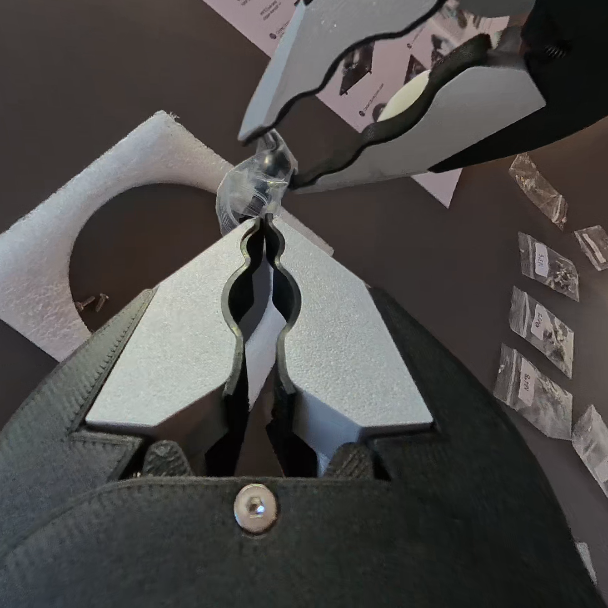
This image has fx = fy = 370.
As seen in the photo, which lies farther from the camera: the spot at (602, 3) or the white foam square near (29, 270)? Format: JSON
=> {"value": "white foam square near (29, 270)"}
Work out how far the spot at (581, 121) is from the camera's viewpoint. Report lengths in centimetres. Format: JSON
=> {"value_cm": 11.6}
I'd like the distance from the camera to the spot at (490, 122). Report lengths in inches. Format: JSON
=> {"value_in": 4.8}
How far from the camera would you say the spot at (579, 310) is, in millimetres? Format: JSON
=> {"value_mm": 323}
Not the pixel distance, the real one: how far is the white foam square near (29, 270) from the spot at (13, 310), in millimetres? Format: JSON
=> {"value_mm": 15}
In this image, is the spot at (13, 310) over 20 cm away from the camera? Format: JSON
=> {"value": false}
